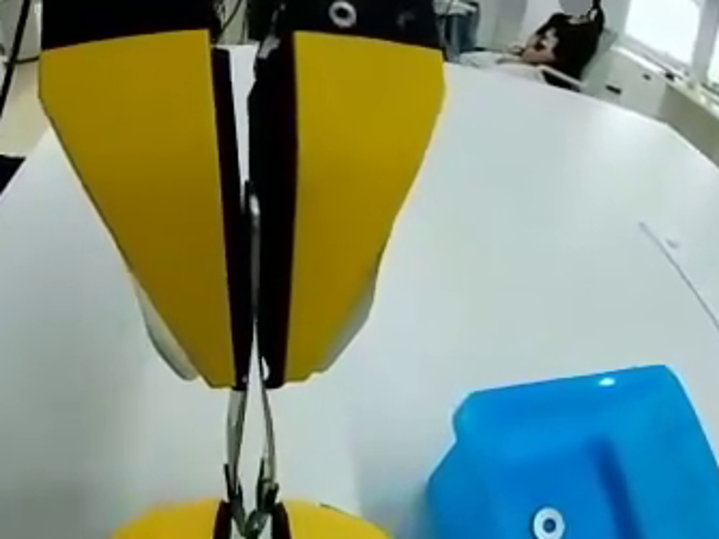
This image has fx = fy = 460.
Prompt: The spot at [398, 396] or the spot at [288, 368], which one's closer?
Response: the spot at [288, 368]

Prompt: I'm checking: the spot at [413, 454] further than 10 centimetres from the camera?
Response: yes

Prompt: So is the spot at [464, 514] further from the camera than 10 centimetres, would you say?
Response: yes

